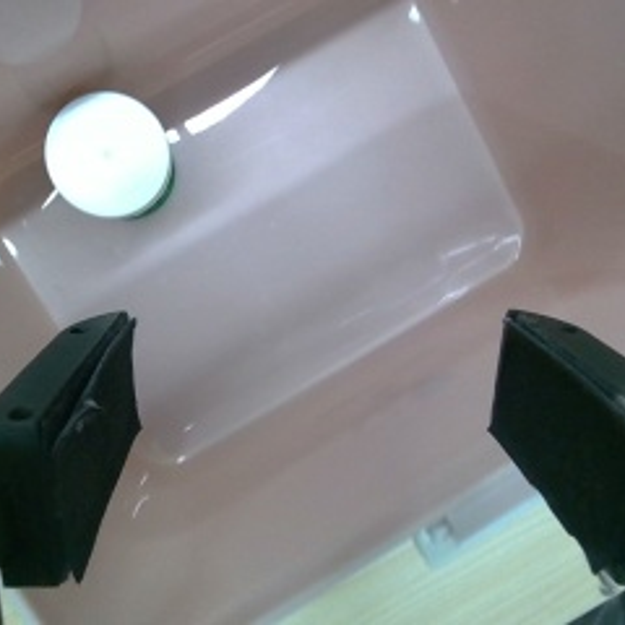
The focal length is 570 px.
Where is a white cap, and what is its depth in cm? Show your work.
Position in the image: (108, 154)
Edges: (45, 154), (170, 154)
Size in the image = 170 − 45 = 125 px
Physical size ≈ 4.0 cm
Distance = focal length × physical size / size in the image = 570 × 4.0 / 125 = 18.2 cm
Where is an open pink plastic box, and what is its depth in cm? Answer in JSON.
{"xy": [621, 167], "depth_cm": 19.3}
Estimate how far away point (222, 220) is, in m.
0.246
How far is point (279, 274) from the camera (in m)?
0.251
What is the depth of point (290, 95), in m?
0.243
